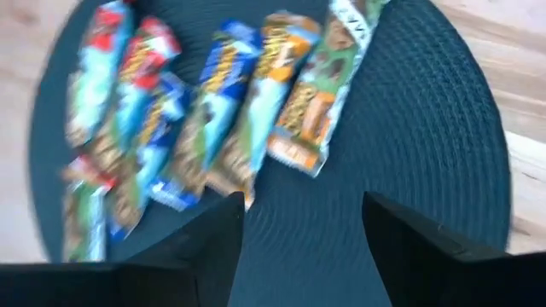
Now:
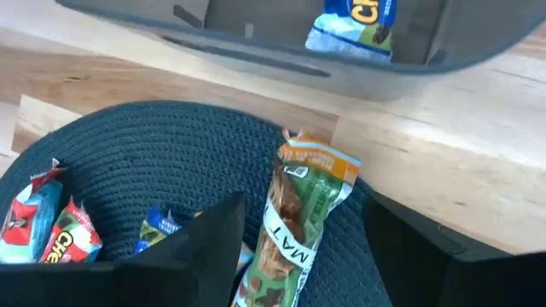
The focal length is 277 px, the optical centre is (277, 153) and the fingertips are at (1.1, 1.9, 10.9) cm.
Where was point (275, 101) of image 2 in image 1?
out of view
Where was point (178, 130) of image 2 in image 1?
out of view
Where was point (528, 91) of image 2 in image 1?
out of view
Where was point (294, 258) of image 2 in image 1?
[357, 32]
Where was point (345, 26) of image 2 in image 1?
out of view
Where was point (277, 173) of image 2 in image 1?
out of view
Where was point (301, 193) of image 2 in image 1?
out of view
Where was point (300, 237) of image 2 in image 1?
[363, 11]
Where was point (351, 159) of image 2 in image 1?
out of view
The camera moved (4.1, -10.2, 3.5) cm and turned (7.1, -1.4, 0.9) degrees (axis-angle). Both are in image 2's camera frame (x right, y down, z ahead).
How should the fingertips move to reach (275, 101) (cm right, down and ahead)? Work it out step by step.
Match in image 1: out of view, so can't triangulate
Estimated depth ≈ 15.3 cm
Right of the camera = (x − centre x) × depth / focal length = (275 − 277) × 15.3 / 277 = -0.1 cm
Down from the camera = (y − centre y) × depth / focal length = (101 − 153) × 15.3 / 277 = -2.9 cm
Offset = (right, down, depth) − fingertips = (-0.1, -2.9, 15.3) − (1.1, 1.9, 10.9) = (-1.2, -4.8, 4.4) cm
Between the fingers? no
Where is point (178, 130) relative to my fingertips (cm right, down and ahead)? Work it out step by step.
Match in image 1: out of view, so can't triangulate
Estimated depth ≈ 17.0 cm
Right of the camera = (x − centre x) × depth / focal length = (178 − 277) × 17.0 / 277 = -6.1 cm
Down from the camera = (y − centre y) × depth / focal length = (130 − 153) × 17.0 / 277 = -1.4 cm
Offset = (right, down, depth) − fingertips = (-6.1, -1.4, 17.0) − (1.1, 1.9, 10.9) = (-7.2, -3.3, 6.1) cm
Between the fingers? no
